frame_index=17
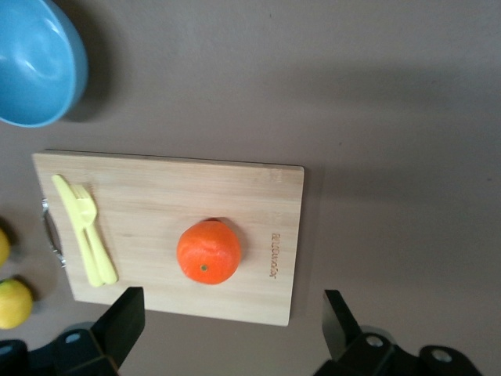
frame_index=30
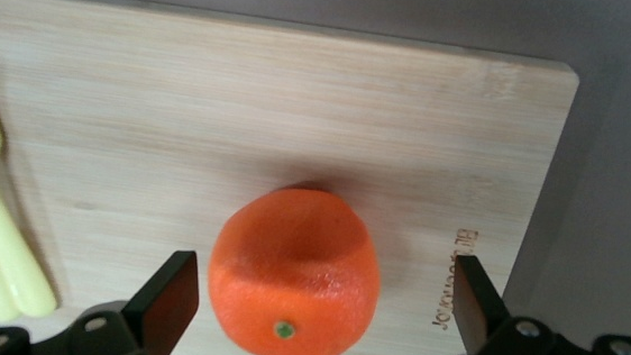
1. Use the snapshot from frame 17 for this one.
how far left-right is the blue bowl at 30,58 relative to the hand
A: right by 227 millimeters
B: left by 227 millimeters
B: left by 227 millimeters
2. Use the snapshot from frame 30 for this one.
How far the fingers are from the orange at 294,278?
12 millimeters.
